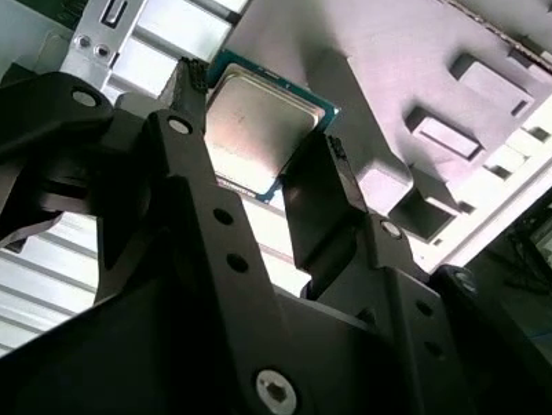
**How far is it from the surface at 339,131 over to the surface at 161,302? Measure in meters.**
0.232 m

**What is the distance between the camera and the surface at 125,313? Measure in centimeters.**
7.3 cm

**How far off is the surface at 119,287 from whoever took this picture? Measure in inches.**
3.9 in

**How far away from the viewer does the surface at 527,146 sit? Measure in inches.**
17.2 in

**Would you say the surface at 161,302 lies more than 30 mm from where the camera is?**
yes

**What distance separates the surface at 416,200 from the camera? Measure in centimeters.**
44.4 cm

